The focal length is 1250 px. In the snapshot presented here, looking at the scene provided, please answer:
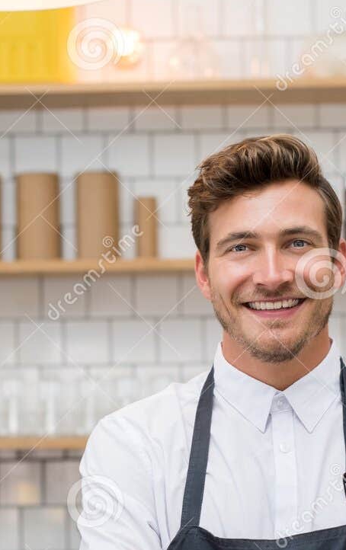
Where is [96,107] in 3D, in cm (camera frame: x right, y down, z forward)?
(-23, -51, 393)

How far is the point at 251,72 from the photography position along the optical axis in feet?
12.8

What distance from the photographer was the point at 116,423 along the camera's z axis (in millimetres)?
1806

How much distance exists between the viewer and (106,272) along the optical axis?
369 cm

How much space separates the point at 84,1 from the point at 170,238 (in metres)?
1.66

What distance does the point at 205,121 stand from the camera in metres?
3.94

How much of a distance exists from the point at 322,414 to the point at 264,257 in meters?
0.25

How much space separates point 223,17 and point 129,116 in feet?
1.40

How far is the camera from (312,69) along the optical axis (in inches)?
151

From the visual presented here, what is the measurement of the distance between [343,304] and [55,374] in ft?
3.01

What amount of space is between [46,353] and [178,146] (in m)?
0.76

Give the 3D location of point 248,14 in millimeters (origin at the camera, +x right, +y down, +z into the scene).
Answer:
(237, -804, 3978)

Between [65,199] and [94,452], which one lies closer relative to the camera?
[94,452]

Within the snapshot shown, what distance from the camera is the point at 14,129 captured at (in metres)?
3.97

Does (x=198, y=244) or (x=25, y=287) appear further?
(x=25, y=287)

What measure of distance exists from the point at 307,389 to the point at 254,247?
8.7 inches

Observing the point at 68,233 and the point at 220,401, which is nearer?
the point at 220,401

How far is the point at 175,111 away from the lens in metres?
3.94

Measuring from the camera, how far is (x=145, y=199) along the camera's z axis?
3840mm

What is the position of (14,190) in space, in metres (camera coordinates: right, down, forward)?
(-0.49, -0.26, 3.91)

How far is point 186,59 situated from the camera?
3777mm
